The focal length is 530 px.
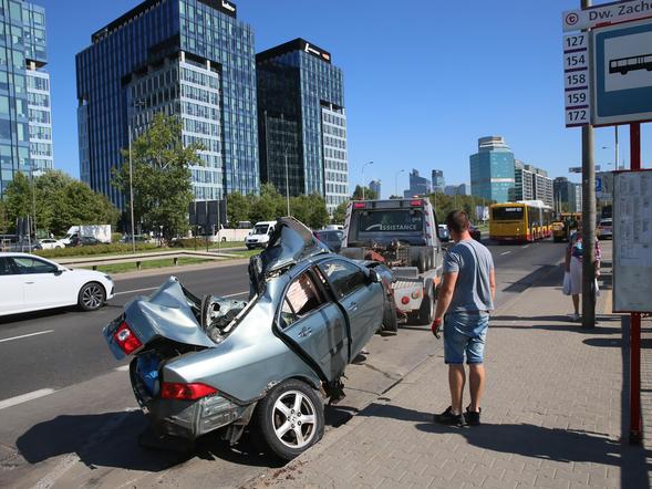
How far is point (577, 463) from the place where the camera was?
3.75 m

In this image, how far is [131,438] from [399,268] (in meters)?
5.76

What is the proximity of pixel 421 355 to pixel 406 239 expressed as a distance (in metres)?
3.72

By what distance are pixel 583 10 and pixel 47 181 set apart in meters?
84.1

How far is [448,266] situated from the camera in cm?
454

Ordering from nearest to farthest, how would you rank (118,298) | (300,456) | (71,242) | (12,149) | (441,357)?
(300,456) < (441,357) < (118,298) < (71,242) < (12,149)

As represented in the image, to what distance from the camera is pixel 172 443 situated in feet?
13.5

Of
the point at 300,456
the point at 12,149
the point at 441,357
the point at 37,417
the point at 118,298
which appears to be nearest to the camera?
the point at 300,456

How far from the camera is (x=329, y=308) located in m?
5.14

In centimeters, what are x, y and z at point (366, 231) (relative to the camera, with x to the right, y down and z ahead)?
(87, -27, 1129)

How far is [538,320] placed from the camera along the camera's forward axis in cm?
938

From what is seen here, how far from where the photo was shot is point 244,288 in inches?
647

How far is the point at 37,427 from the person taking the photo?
5391mm

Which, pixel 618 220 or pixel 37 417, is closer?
pixel 618 220

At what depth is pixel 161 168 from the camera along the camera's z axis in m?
47.7

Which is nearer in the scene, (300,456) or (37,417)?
(300,456)

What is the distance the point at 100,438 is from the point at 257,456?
1680 millimetres

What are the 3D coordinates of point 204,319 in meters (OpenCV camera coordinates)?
(-1.05, 0.65, 4.63)

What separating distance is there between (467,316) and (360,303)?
1.47m

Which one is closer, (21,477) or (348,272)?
(21,477)

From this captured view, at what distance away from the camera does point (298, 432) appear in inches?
168

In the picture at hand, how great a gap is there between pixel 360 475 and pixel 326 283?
201cm

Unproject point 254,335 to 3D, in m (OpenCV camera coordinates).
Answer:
(-0.57, 0.72, 4.23)
